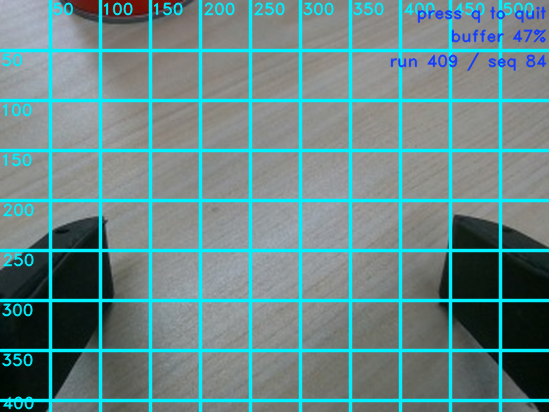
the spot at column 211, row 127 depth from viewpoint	128 millimeters
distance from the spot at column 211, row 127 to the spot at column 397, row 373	93 millimeters
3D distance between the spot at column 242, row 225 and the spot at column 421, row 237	54 millimeters
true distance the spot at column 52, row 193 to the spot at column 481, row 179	138 millimeters
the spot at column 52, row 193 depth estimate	112 millimeters
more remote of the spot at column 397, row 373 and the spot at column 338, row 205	The spot at column 338, row 205
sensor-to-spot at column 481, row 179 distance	126 millimeters
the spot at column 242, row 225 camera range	112 millimeters
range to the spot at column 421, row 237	115 millimeters
